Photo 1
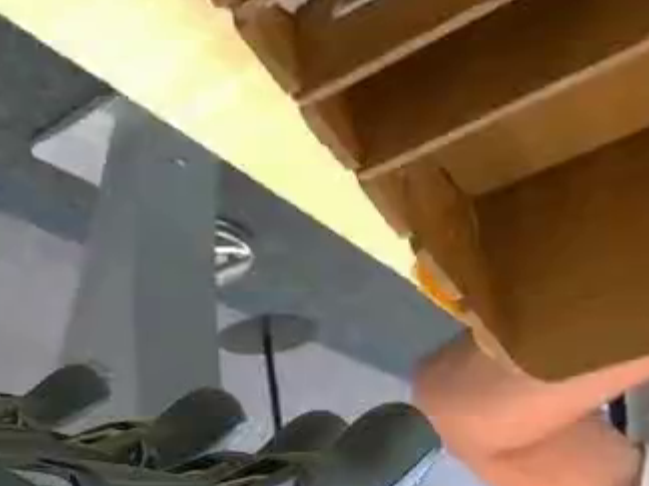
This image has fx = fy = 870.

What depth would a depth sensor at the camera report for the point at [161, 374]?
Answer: 129 centimeters.
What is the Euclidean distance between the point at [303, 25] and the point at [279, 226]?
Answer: It's about 176 centimeters.
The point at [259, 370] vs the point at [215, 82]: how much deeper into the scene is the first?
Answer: Around 246 centimeters, I think.
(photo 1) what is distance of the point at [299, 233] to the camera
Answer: The depth is 200 centimeters.
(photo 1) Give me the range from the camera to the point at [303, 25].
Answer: The depth is 20 centimeters.
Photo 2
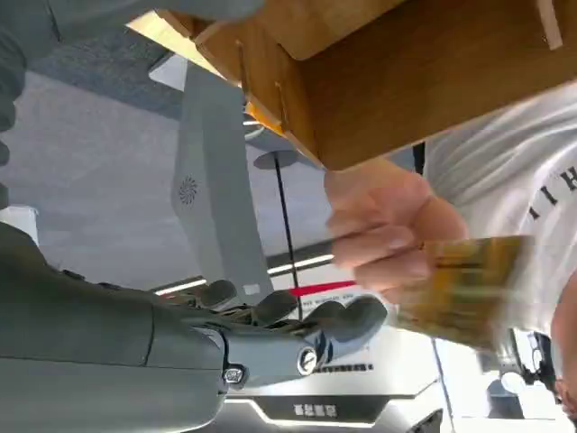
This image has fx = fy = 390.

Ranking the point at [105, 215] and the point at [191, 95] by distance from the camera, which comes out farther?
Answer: That's the point at [105, 215].
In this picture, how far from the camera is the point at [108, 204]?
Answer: Depth: 272 centimeters.
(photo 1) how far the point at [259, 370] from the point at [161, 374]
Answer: That's roughly 152 centimeters.
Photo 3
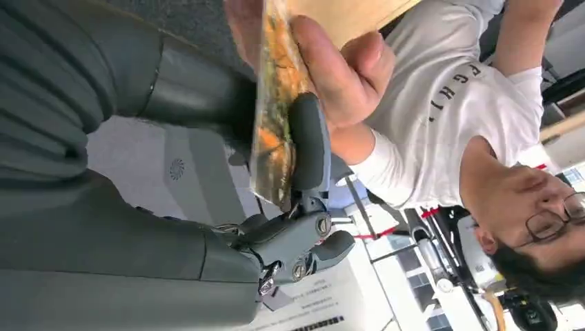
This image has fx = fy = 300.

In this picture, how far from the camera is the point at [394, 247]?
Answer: About 476 centimeters from the camera.
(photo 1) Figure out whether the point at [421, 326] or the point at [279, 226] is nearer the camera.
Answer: Going with the point at [279, 226].
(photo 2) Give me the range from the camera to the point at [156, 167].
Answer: Approximately 225 centimeters.
